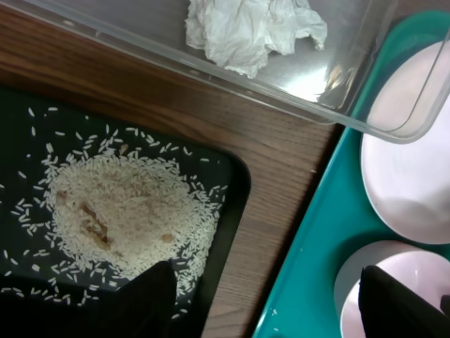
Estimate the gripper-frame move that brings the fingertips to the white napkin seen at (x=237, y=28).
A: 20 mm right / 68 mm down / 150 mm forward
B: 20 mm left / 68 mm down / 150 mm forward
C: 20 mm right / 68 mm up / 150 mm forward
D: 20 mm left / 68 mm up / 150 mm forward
D: 20 mm left / 68 mm up / 150 mm forward
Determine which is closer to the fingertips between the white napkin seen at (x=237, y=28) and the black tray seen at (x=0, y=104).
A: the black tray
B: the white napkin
B: the white napkin
